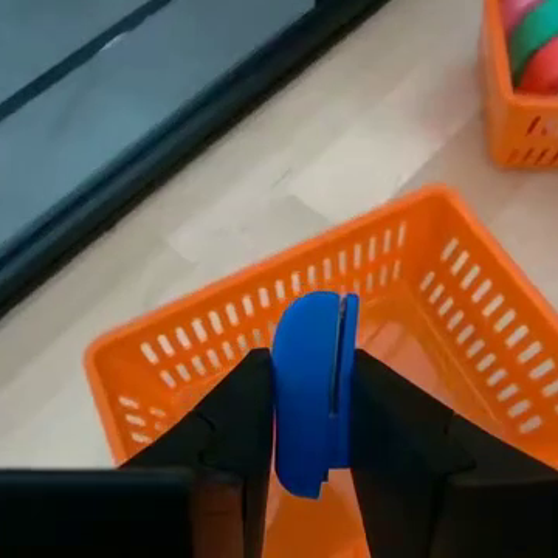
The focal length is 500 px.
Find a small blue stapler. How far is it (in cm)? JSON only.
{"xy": [312, 386], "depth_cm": 9.4}
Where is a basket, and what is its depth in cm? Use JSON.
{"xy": [439, 341], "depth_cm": 22.5}
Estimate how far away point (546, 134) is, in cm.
23.9
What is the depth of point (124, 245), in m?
0.265
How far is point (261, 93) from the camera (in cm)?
29.9
